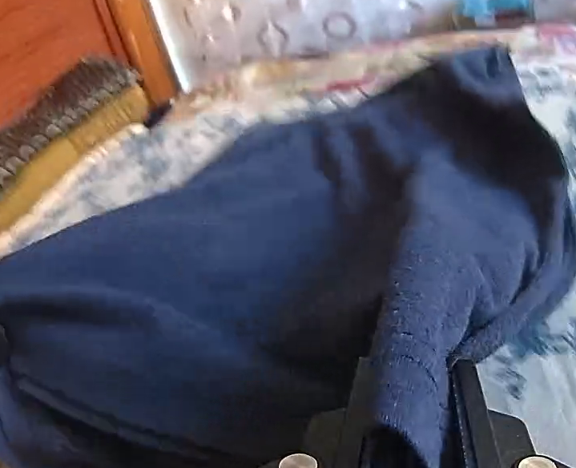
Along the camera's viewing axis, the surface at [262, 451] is 136 millimetres out.
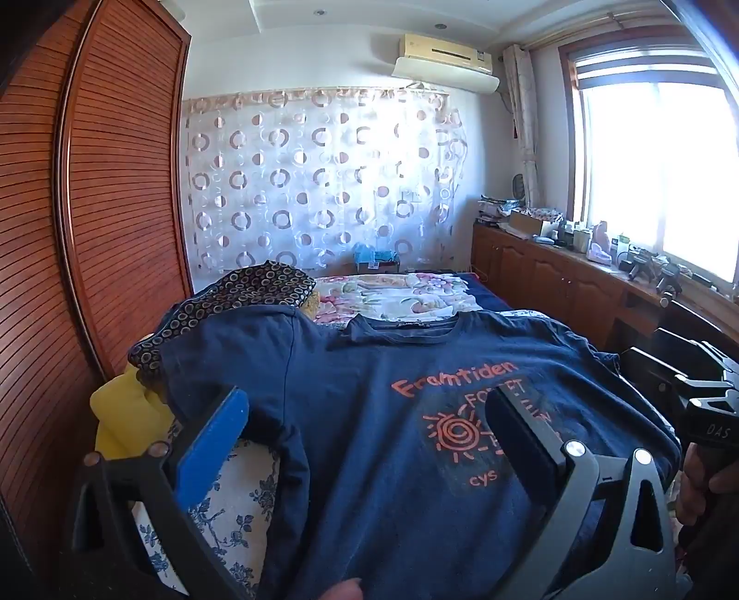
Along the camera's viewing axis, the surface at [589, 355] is 373 millimetres out.
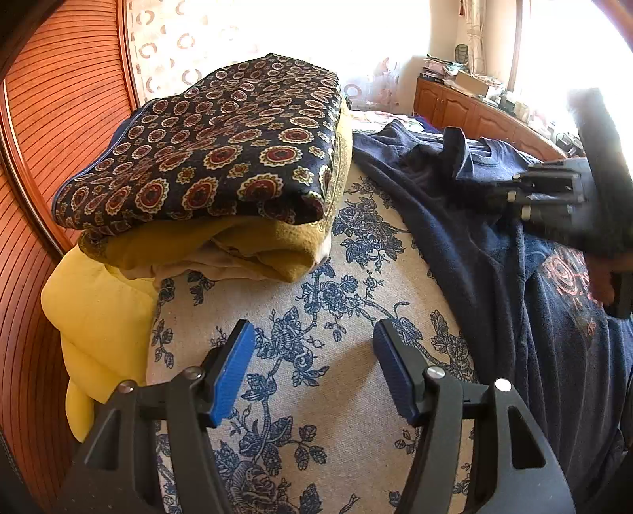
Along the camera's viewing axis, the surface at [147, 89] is 1153 millimetres out.
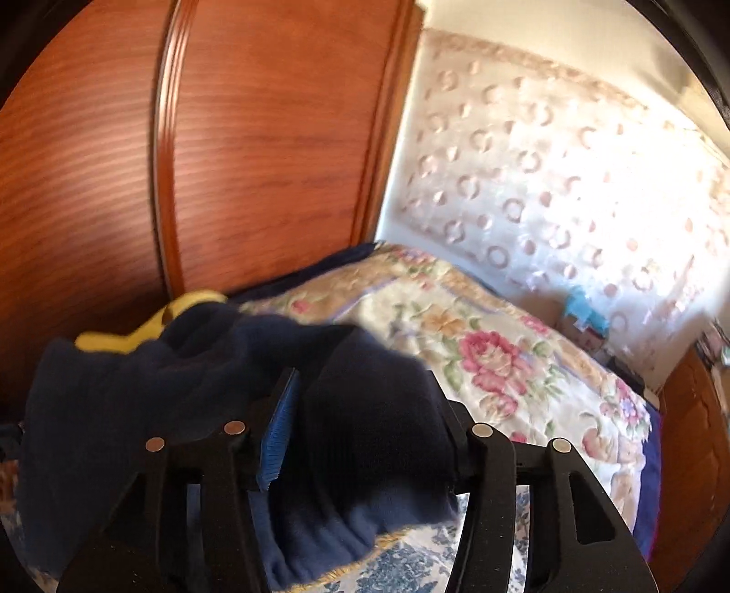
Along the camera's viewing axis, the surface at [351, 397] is 112 millimetres out.
